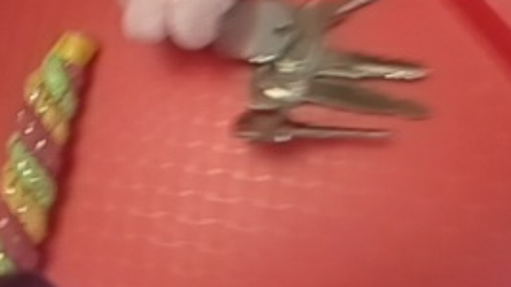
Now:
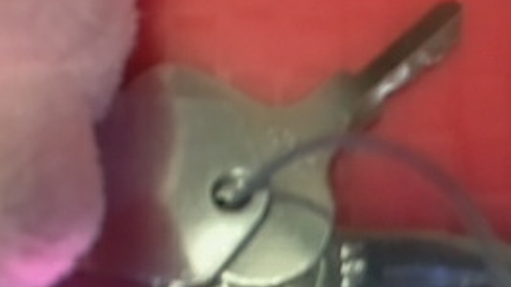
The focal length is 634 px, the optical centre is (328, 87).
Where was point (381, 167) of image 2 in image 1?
[342, 39]
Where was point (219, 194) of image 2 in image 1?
[278, 35]
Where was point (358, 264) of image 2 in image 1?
[324, 68]
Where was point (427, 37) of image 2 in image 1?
out of view
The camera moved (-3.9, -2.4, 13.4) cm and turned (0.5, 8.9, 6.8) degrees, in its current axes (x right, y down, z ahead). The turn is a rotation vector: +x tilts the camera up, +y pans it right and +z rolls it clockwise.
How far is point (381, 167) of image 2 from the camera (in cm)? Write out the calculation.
Match in image 1: (342, 39)
Lens distortion: small
With the camera's turn undone = (342, 39) rotated by (-0.5, -8.9, -6.8) degrees = (238, 49)
Disparity in x = 238 - 381 = -143 px
Pixels from centre = 238 - 328 = -90 px
Depth = (focal length * move right - pixels from centre * move ahead) / disparity = (634 * (-3.9) - (-90) * 13.4) / (-143) = (-2472.6 - (-1206)) / (-143) = -1266.6 / (-143) = 8.9 cm
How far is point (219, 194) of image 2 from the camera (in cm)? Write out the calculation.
Match in image 1: (278, 35)
Lens distortion: small
With the camera's turn undone = (278, 35) rotated by (-0.5, -8.9, -6.8) degrees = (171, 52)
Disparity in y = 52 - 194 = -142 px
Pixels from centre = 52 - 87 = -35 px
Depth = (focal length * move down - pixels from centre * move ahead) / disparity = (634 * (-2.4) - (-35) * 13.4) / (-142) = (-1521.6 - (-469)) / (-142) = -1052.6 / (-142) = 7.4 cm
